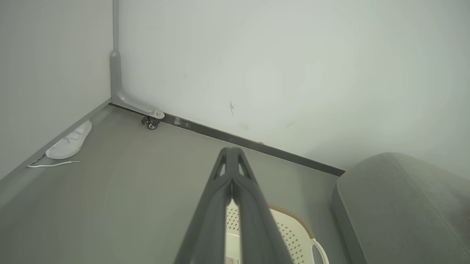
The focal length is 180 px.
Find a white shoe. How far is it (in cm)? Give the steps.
Location: (69, 140)
Opposite edges: (51, 158), (91, 129)
Apparent size = √((91 − 51)² + (158 − 129)²) = 49 px
True size ≈ 14.0 cm
Depth = focal length × true size ÷ apparent size = 180 × 14.0 ÷ 49 = 51.4 cm
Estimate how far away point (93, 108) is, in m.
0.57
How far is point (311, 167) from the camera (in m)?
0.87
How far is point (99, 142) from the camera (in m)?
0.59
